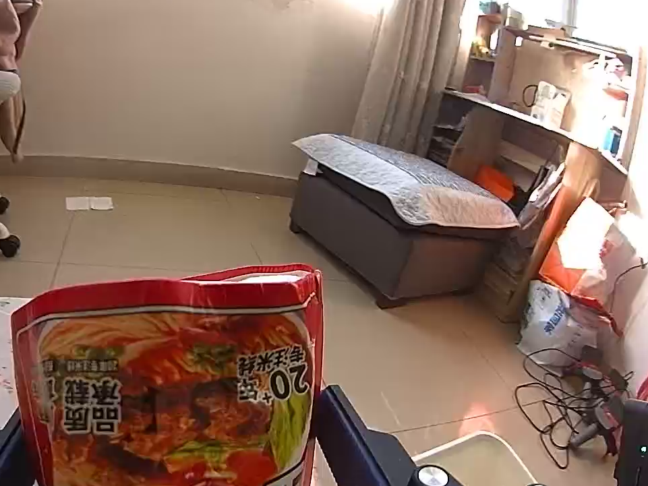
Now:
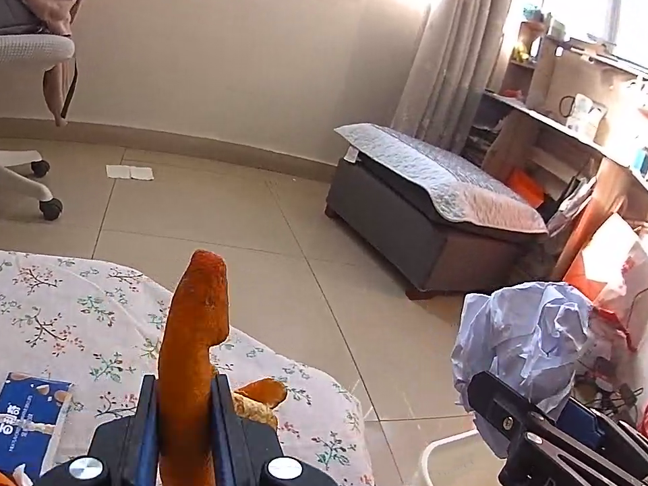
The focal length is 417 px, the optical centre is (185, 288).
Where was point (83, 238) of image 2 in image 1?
[41, 273]
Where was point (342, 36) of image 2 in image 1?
[296, 47]
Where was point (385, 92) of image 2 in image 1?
[343, 100]
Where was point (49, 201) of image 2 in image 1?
[6, 239]
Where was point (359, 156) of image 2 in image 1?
[319, 167]
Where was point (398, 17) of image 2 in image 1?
[351, 23]
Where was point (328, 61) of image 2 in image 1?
[283, 75]
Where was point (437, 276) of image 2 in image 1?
[406, 282]
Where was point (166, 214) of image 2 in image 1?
[125, 243]
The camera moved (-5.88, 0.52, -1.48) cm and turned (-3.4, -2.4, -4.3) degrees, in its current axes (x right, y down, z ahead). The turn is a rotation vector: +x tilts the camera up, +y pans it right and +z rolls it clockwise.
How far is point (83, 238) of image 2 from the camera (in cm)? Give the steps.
In image 1: (41, 273)
Lens distortion: too large to triangulate
Depth ~ 106.8 cm
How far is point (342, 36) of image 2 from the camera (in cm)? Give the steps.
In image 1: (296, 47)
Lens distortion: too large to triangulate
Depth ~ 145.7 cm
